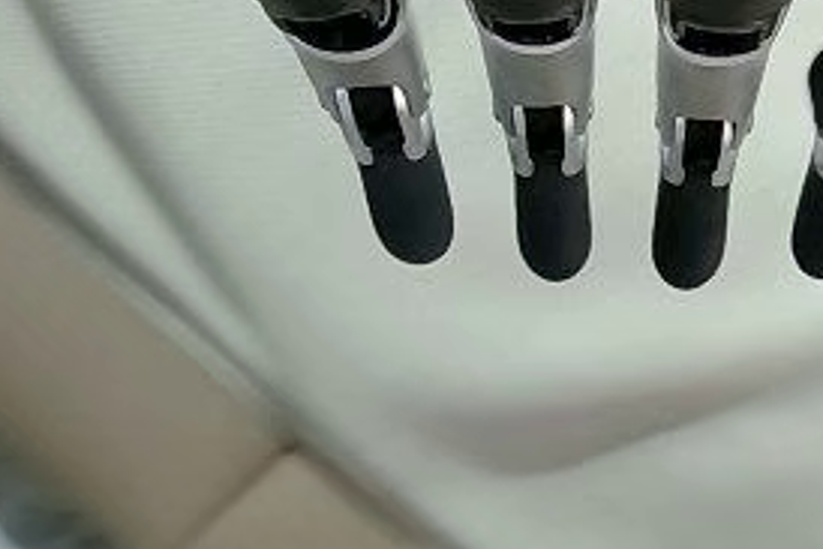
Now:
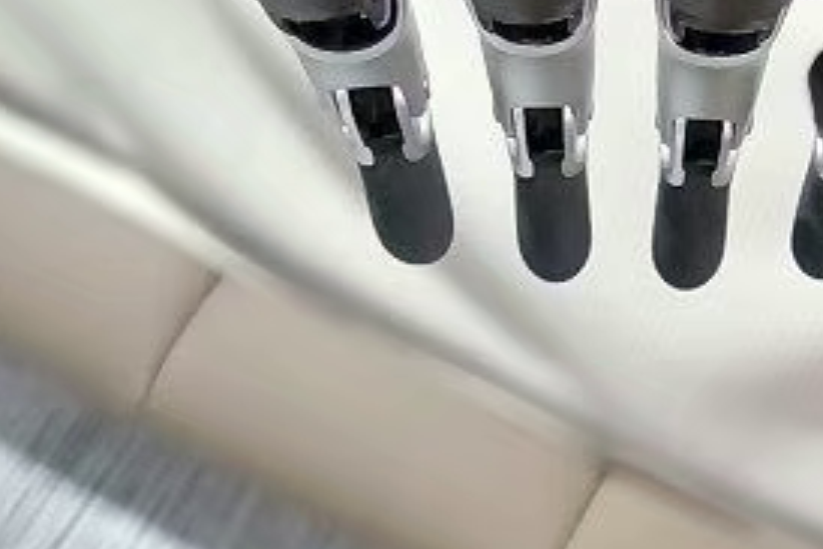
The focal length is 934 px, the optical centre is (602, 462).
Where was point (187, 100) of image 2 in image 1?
out of view
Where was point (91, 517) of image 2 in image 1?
out of view
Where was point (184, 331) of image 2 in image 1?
out of view
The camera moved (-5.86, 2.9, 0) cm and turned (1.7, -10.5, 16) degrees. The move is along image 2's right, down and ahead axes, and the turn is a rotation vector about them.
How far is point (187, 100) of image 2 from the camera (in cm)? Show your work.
Same point in image 1: out of view, so can't triangulate
Estimated depth ≈ 39.1 cm
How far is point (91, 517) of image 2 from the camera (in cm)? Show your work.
Same point in image 1: out of view, so can't triangulate
Estimated depth ≈ 66.2 cm
